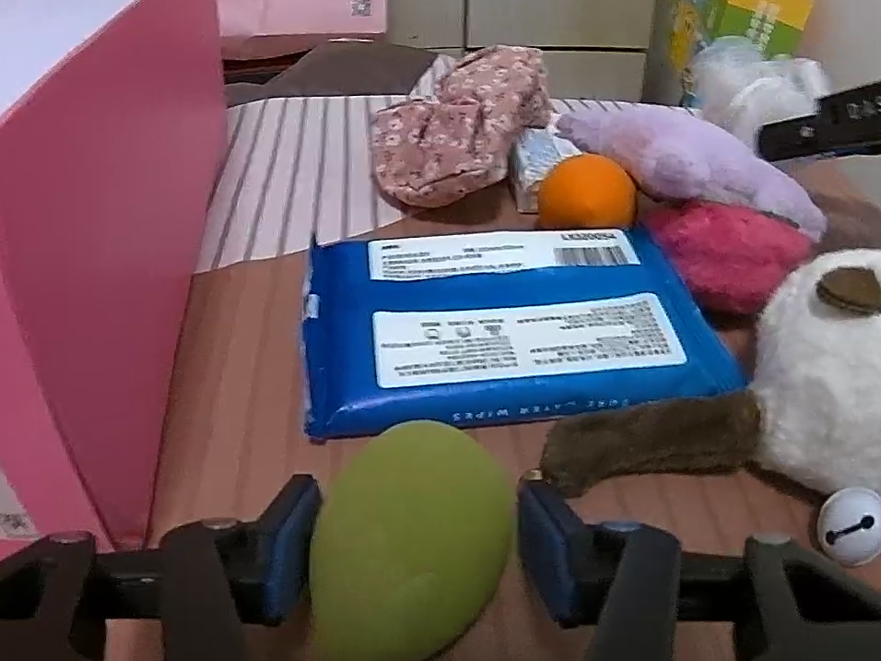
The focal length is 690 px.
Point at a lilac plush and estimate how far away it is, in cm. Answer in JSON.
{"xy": [674, 154], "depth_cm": 22.2}
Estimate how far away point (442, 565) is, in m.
0.120
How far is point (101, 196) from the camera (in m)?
0.141
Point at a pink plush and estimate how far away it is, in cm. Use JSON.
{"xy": [730, 253], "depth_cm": 21.5}
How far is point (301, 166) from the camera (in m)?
0.326
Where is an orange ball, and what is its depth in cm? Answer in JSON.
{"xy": [587, 191], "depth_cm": 24.1}
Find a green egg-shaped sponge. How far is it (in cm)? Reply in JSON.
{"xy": [413, 532], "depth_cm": 12.3}
